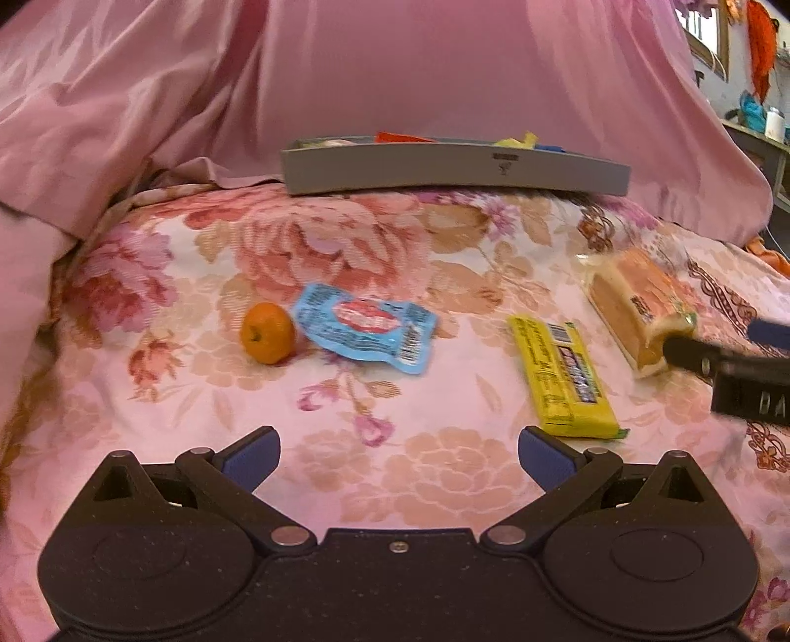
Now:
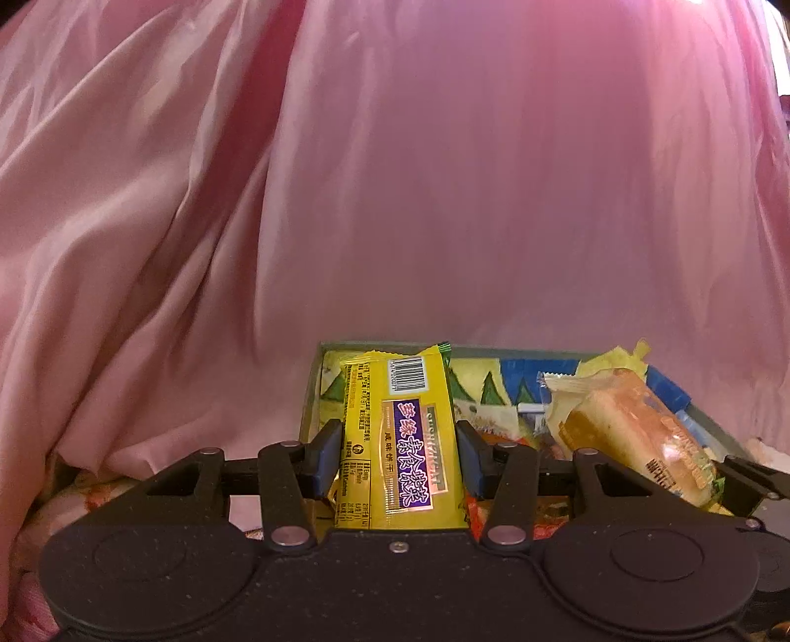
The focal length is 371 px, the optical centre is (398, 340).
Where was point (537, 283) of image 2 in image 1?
[443, 102]
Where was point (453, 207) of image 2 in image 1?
[371, 54]
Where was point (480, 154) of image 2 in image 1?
[385, 25]
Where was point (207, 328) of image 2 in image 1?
[229, 131]
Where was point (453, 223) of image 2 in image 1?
[373, 63]
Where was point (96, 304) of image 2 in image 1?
[175, 100]
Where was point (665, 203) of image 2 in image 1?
[546, 52]
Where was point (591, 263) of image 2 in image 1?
[485, 91]
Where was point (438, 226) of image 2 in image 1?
[364, 65]
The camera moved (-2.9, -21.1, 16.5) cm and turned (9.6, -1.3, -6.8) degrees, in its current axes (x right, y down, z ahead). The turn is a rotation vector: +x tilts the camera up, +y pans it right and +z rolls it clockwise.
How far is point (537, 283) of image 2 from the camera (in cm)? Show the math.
Match in image 1: (443, 102)
Lens distortion: too large to triangulate
Depth by eye ≈ 37.4 cm
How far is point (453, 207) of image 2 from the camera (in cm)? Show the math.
Match in image 1: (371, 54)
Lens distortion: too large to triangulate
Depth by eye ≈ 28.9 cm
